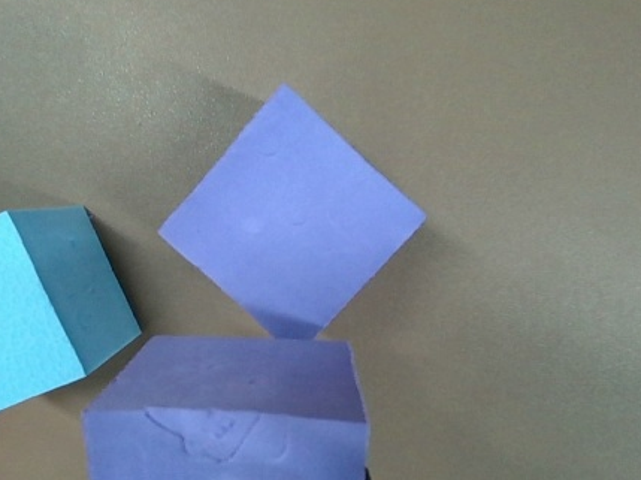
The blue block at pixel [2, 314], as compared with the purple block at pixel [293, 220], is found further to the left in the image.
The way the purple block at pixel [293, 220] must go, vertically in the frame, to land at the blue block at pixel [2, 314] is down.
